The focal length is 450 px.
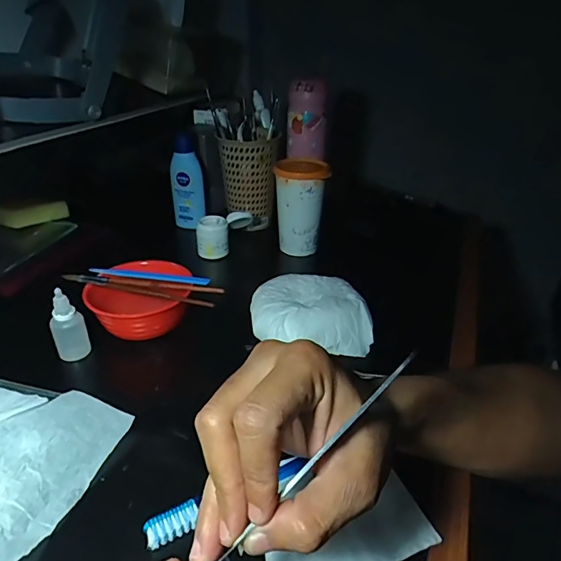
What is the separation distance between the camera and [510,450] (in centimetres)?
31.0

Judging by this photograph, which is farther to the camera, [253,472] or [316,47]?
[316,47]

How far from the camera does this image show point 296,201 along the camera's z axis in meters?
0.599

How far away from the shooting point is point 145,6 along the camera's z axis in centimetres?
70.5

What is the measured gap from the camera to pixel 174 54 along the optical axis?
71.0cm

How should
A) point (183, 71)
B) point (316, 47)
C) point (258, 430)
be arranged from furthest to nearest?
point (316, 47) → point (183, 71) → point (258, 430)

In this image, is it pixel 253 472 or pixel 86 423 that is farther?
pixel 86 423

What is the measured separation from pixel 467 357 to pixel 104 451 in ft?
3.043

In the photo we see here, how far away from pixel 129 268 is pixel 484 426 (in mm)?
381

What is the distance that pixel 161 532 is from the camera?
292 millimetres

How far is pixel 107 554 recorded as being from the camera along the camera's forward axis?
28.8cm

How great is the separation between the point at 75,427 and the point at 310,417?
0.226 meters

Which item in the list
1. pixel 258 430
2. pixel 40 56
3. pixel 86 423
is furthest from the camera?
pixel 40 56

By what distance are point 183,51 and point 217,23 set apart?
1.224ft

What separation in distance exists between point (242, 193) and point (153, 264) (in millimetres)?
234

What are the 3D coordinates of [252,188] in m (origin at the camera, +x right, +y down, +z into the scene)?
(-0.043, -0.140, 0.680)

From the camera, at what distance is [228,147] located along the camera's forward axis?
64.6 cm

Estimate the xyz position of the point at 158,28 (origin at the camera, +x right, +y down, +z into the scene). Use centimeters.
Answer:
(-19.2, -39.7, 70.3)

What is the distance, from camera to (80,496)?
322 mm

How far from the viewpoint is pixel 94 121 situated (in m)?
0.557

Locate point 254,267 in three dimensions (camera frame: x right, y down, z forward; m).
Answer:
(-0.042, -0.021, 0.716)

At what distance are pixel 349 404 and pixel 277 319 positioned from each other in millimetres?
231

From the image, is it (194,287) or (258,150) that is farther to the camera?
(258,150)
